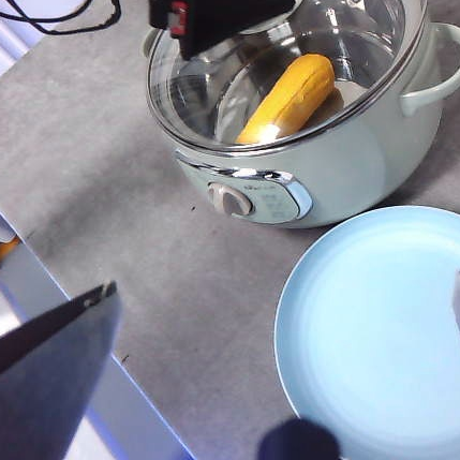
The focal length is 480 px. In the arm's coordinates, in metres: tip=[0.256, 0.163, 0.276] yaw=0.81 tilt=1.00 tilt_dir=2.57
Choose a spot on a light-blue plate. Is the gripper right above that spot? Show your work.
Light-blue plate: pixel (372, 362)
Where the gripper would land: (389, 442)
Offset right in the picture ~ 0.024 m (measured in the arm's xy plane; from this camera angle, the point appears left of the landing spot)
Offset up in the picture ~ -0.028 m (measured in the arm's xy plane; from this camera angle, the point appears above the landing spot)
Picture right, in the arm's axes = (cos(yaw), sin(yaw)) = (cos(0.81), sin(0.81)) = (0.689, 0.724)
Picture up, in the arm's axes = (-sin(yaw), cos(yaw)) = (-0.724, 0.689)
Move = offset right * picture right + offset up * picture up = 0.024 * (0.689, 0.724) + (-0.028) * (-0.724, 0.689) = (0.037, -0.002) m
Target = tip + move = (0.256, 0.163) + (0.037, -0.002) = (0.293, 0.161) m
Distance to move = sqrt(0.037**2 + (-0.002)**2) = 0.037 m
Lined up (within 0.02 m)? 0.037 >= 0.02, so no
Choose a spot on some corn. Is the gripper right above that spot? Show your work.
Corn: pixel (302, 87)
Where the gripper would land: (389, 442)
Offset right in the picture ~ -0.036 m
Offset up in the picture ~ 0.270 m
Picture right, in the arm's axes = (cos(yaw), sin(yaw)) = (cos(0.81), sin(0.81)) = (0.689, 0.724)
Picture up, in the arm's axes = (-sin(yaw), cos(yaw)) = (-0.724, 0.689)
Move = offset right * picture right + offset up * picture up = -0.036 * (0.689, 0.724) + 0.270 * (-0.724, 0.689) = (-0.220, 0.160) m
Target = tip + move = (0.256, 0.163) + (-0.220, 0.160) = (0.036, 0.323) m
Distance to move = sqrt((-0.220)**2 + 0.160**2) = 0.272 m
Lined up (within 0.02 m)? 0.272 >= 0.02, so no
